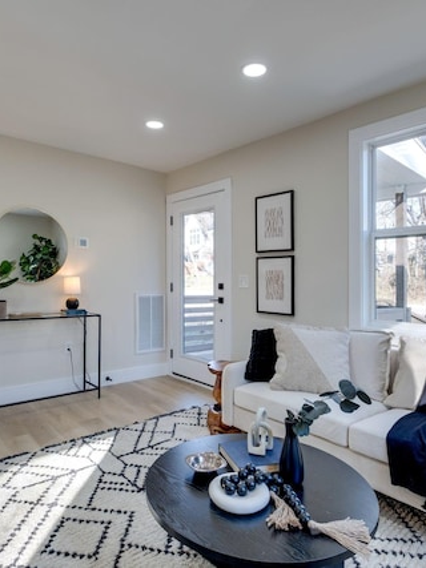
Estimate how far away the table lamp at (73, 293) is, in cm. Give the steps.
Edges: (71, 276), (73, 310)
True size ≈ 34.1 cm
Size in pixels = sqrt((73 - 71)^2 + (310 - 276)^2) = 34 px
Focal length ≈ 400 px
Distance from the camera = focal length * true size / size in pixels = 400 * 34.1 / 34 = 401.2 cm
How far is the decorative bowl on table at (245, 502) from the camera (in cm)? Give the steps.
Edges: (209, 483), (268, 505)
True size ≈ 21.3 cm
Size in pixels = sqrt((268 - 209)^2 + (505 - 483)^2) = 63 px
Distance from the camera = focal length * true size / size in pixels = 400 * 21.3 / 63 = 135.2 cm
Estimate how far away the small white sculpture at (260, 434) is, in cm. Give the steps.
Edges: (261, 407), (261, 456)
True size ≈ 21.6 cm
Size in pixels = 456 - 407 = 49 px
Distance from the camera = focal length * true size / size in pixels = 400 * 21.6 / 49 = 176.3 cm
